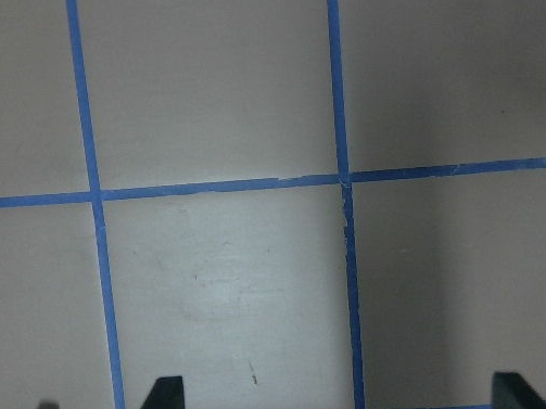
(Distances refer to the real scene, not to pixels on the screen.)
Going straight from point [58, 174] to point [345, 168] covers 0.28 m.
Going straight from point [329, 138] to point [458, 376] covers 0.27 m.
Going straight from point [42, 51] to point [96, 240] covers 0.18 m.
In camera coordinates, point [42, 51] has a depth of 0.48 m.
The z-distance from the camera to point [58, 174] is 0.49 m.
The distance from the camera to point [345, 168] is 0.47 m.
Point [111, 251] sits 0.50 m from the camera.
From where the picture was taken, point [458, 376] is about 0.49 m away.
